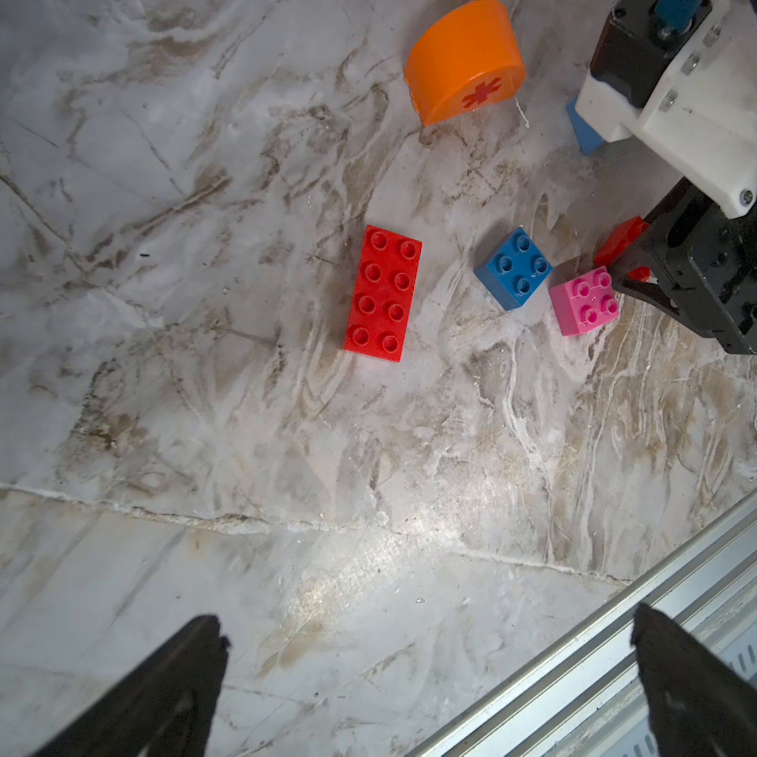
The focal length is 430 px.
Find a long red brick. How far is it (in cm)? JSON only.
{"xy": [384, 291], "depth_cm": 22.9}
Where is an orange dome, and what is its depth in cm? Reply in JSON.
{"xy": [465, 61], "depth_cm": 22.1}
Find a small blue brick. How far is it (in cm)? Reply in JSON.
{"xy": [515, 265], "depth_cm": 25.0}
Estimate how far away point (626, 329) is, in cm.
29.7
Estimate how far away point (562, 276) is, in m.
0.281
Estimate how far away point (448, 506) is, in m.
0.266
